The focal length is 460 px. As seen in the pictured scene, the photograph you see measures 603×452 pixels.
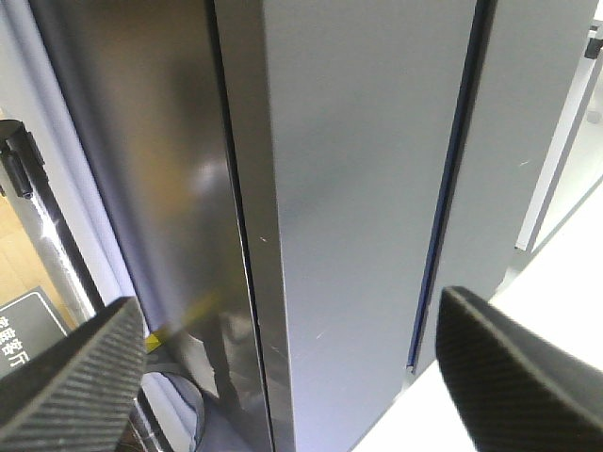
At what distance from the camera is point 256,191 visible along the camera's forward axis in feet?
1.737

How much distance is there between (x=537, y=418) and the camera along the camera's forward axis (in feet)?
0.229

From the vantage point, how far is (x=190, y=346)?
1127 millimetres

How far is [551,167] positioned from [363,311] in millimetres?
768

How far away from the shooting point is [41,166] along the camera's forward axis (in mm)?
713

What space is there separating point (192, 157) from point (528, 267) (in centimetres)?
125.7

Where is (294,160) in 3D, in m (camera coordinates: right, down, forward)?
(0.008, -0.048, 0.497)

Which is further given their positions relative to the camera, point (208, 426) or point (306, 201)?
point (208, 426)

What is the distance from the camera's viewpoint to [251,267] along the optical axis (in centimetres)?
63.4

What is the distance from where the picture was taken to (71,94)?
899 millimetres

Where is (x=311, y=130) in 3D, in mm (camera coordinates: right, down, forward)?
(27, -80, 495)

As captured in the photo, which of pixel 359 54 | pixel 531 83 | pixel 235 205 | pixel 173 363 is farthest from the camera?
pixel 173 363

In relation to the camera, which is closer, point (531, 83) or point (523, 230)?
point (531, 83)

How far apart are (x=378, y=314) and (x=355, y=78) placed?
19.58 inches

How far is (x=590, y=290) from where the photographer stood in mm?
1400

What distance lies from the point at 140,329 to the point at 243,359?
79.1cm

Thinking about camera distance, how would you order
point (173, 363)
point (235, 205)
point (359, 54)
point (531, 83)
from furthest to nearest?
point (173, 363) → point (531, 83) → point (235, 205) → point (359, 54)

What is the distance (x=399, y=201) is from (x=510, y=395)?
65.3 cm

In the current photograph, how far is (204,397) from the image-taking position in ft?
4.196

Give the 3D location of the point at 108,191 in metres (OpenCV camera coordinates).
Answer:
(-0.390, -0.031, 1.031)

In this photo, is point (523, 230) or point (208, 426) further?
point (523, 230)

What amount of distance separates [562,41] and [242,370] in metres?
0.855

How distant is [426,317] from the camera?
0.946 m
